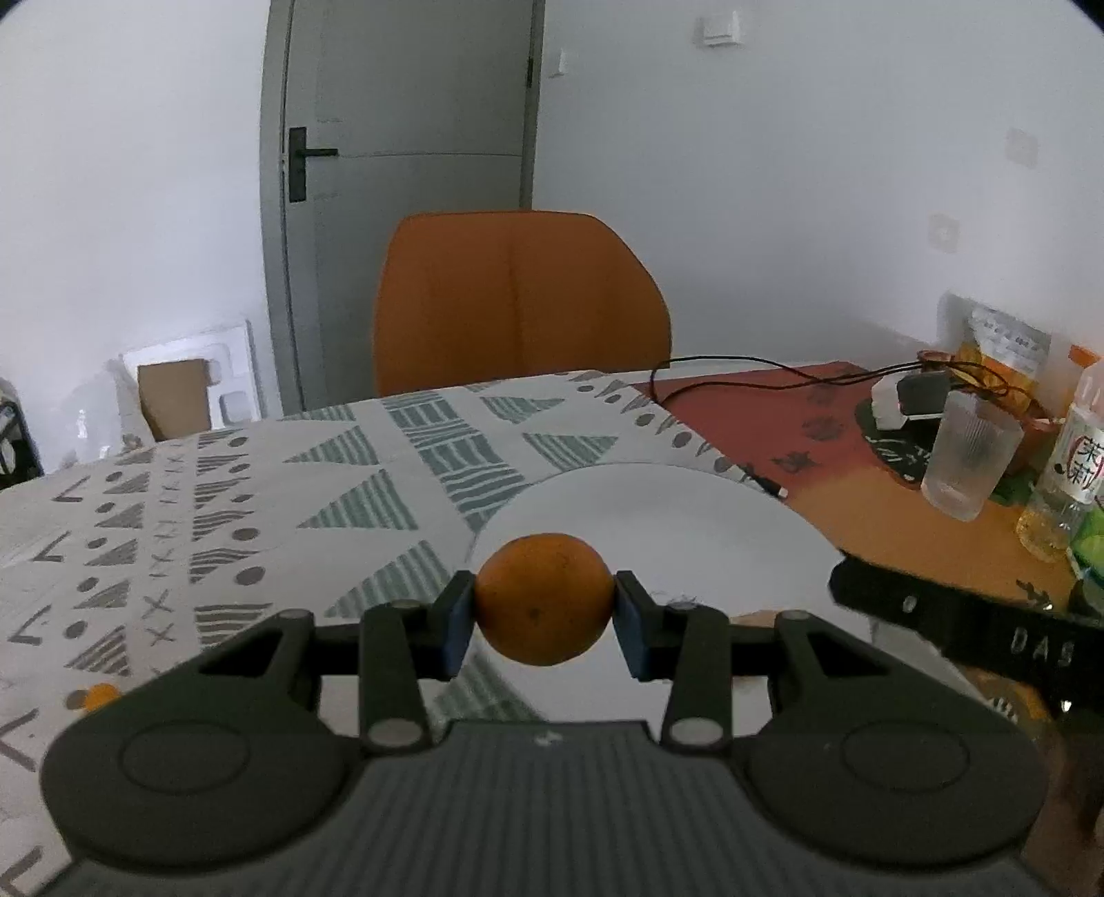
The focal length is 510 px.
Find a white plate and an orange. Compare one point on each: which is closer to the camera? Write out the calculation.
White plate: pixel (695, 534), depth ≈ 30.3 cm
Orange: pixel (546, 586), depth ≈ 12.2 cm
Compare the depths: 12.2 < 30.3
Answer: orange
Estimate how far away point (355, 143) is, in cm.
123.8
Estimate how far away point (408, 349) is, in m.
0.633
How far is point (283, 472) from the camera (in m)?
0.351
